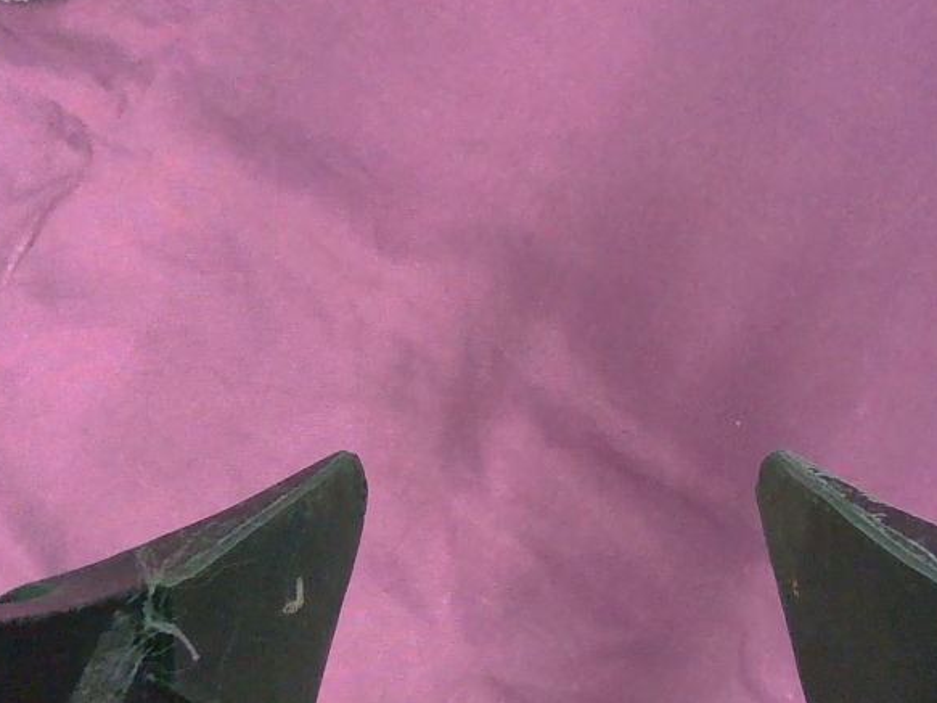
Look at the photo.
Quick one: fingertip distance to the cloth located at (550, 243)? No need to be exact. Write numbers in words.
six inches
